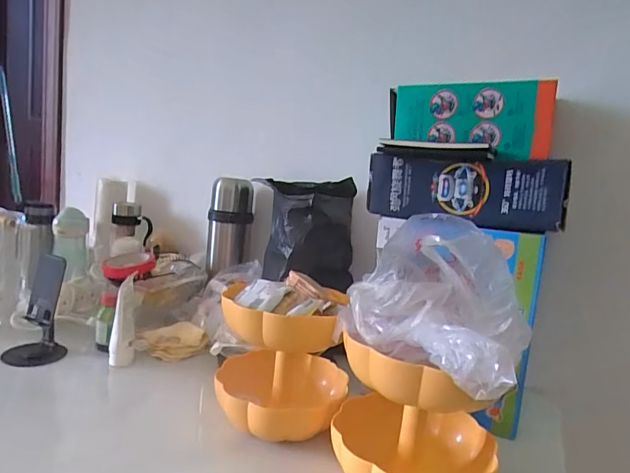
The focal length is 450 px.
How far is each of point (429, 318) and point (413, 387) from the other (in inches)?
2.62

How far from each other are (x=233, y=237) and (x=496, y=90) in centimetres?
63.0

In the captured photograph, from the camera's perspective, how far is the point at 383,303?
1.419ft

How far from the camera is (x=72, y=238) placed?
3.375 feet

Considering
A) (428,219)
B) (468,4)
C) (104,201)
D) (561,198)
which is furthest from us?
(104,201)

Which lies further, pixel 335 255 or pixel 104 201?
pixel 104 201

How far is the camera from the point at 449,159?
617 mm

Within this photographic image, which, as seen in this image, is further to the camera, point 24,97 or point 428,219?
point 24,97

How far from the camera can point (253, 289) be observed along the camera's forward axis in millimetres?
595

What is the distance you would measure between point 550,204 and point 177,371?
635 millimetres

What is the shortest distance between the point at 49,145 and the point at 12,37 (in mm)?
615

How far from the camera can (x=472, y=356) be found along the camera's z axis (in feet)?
1.23

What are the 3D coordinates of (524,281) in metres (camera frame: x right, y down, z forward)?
(0.280, 0.060, 0.598)

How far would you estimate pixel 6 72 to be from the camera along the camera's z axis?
5.635 ft

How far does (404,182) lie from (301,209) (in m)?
0.21

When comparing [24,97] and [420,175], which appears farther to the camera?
[24,97]

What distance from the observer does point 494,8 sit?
667mm

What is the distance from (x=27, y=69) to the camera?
1.66m

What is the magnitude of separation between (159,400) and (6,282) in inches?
17.01

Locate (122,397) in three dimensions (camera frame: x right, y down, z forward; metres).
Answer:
(-0.340, 0.284, 0.790)

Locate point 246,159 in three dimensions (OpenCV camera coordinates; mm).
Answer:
(-154, -172, 1008)

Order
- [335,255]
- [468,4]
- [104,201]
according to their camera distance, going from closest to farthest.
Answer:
[468,4], [335,255], [104,201]

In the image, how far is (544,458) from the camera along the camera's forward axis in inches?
21.82
